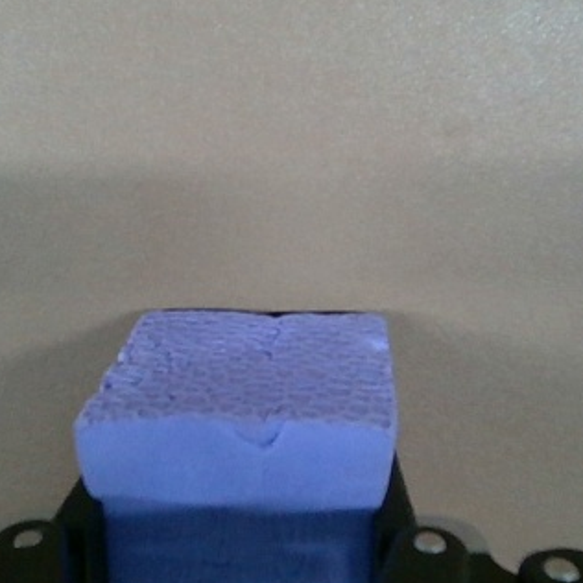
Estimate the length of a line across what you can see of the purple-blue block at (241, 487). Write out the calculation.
Actual size ≈ 5.3 cm
Edge pixels: (89, 487), (384, 487)
Size in the image = 384 − 89 = 295 px
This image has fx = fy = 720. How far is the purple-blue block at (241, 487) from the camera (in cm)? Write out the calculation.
Depth = focal length × actual size ÷ size in the image = 720 × 5.3 ÷ 295 = 12.9 cm
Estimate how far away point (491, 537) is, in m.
0.191
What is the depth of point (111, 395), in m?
0.127
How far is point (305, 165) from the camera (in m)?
0.174
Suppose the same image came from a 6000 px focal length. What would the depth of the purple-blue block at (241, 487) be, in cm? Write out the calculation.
Depth = focal length × actual size ÷ size in the image = 6000 × 5.3 ÷ 295 = 107.8 cm
